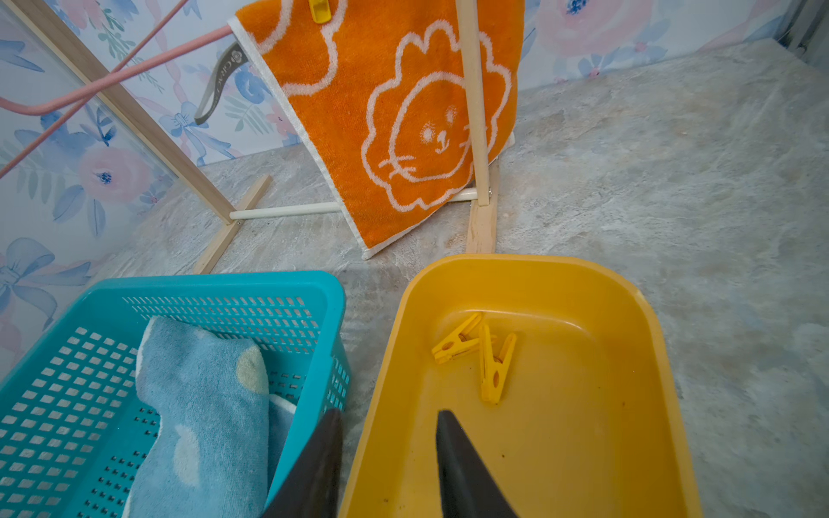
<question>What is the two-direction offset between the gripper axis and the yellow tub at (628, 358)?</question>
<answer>Right: 15.4cm; down: 5.4cm</answer>
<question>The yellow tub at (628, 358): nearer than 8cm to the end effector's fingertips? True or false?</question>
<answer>False</answer>
